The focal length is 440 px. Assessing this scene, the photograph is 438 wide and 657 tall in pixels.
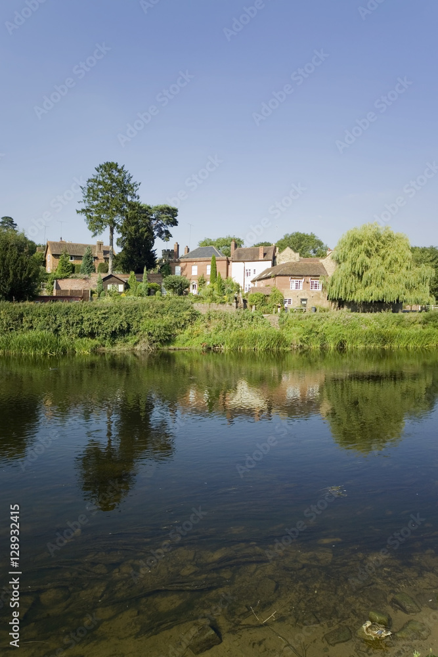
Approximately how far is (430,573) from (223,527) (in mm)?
3218

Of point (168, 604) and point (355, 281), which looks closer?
point (168, 604)

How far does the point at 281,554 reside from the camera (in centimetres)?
678

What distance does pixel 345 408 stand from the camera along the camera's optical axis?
15906mm

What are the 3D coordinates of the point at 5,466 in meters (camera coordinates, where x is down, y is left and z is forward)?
(3.19, 4.95, 10.20)

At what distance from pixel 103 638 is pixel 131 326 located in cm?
2879

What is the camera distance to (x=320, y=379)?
21.6m

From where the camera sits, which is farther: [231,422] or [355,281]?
[355,281]

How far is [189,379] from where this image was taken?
21.1 meters

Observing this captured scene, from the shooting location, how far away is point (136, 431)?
12727 mm

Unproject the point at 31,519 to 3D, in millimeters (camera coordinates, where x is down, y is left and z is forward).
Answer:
(3385, 3321, 7809)

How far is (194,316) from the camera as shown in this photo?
3512cm

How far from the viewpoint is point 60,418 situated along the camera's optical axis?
14203 mm

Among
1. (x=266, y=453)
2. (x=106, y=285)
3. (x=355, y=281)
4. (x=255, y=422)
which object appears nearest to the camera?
(x=266, y=453)

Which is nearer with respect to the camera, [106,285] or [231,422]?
[231,422]

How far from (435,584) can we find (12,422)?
39.2ft

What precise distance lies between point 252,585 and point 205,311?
30074 millimetres

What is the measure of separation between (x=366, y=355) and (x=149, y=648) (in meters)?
27.7

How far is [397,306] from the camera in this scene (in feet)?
140

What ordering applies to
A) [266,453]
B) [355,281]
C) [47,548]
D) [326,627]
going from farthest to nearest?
[355,281]
[266,453]
[47,548]
[326,627]

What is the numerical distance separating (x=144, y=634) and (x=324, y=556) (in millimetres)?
2945

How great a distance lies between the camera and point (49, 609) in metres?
5.64

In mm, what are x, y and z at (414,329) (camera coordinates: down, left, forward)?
(79, -15666, 35344)
